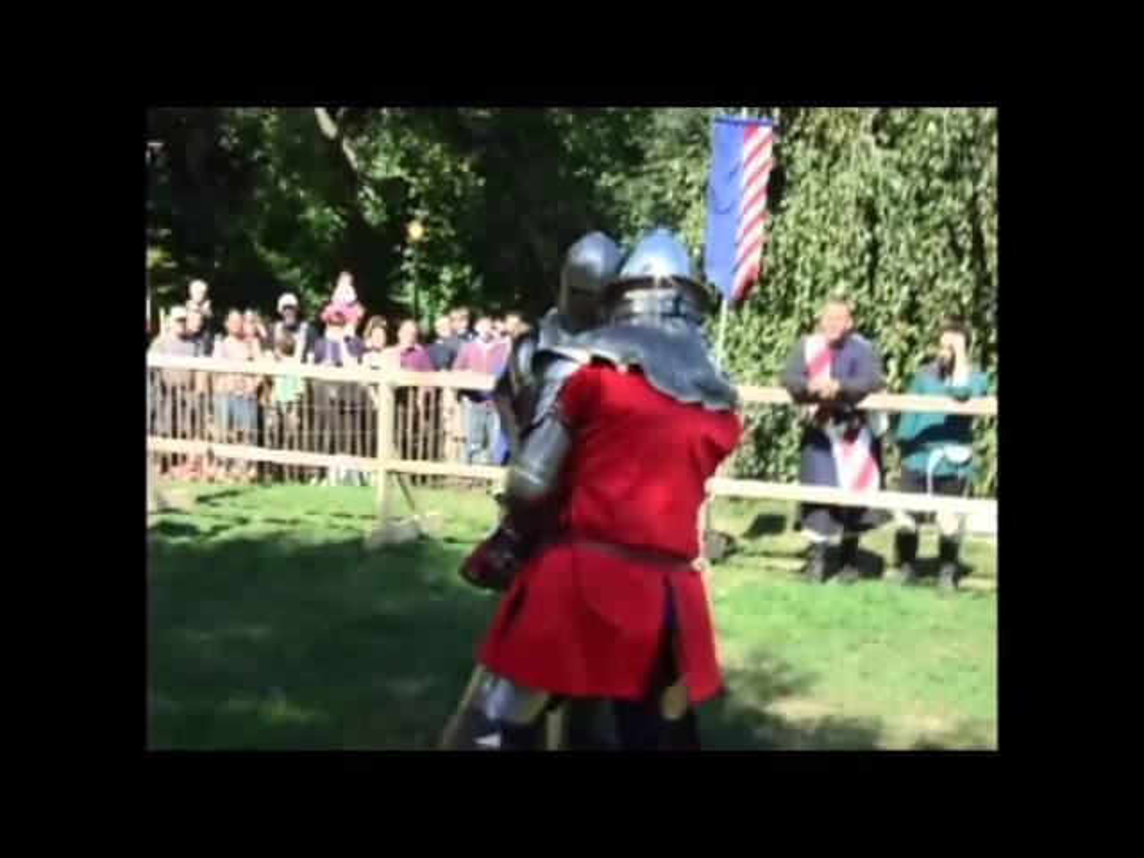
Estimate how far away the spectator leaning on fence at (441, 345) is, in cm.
798.8
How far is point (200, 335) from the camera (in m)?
7.910
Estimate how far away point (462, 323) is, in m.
8.250
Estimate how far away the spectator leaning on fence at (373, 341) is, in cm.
794.9
